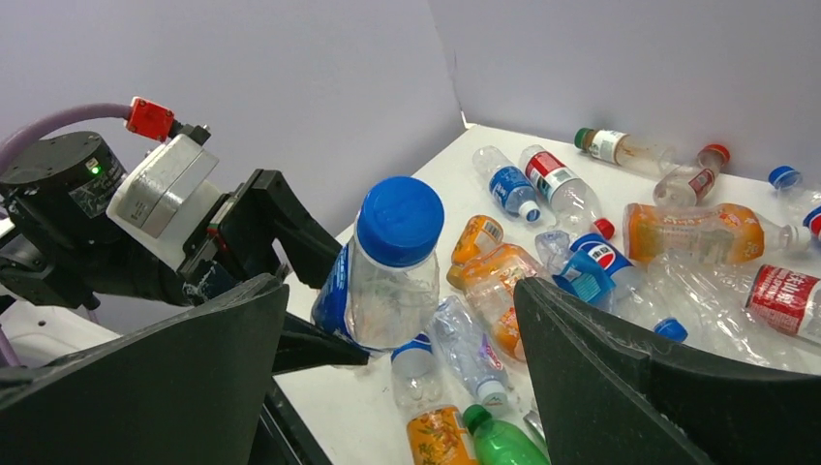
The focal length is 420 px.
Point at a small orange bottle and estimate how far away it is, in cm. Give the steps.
Pixel: (480, 239)
Edges: (446, 278), (494, 220)
Span in the image = √((494 − 446)² + (278 − 220)²) = 75 px
Real span ≈ 12.1 cm
Distance = focal length × real span / span in the image = 420 × 12.1 / 75 = 67.8 cm
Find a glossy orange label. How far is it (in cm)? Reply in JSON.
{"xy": [716, 232], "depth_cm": 48.7}
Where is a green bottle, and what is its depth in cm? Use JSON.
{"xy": [502, 445], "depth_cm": 42.7}
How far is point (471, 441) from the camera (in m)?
0.442
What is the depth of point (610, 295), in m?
0.504
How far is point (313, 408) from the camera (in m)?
0.592
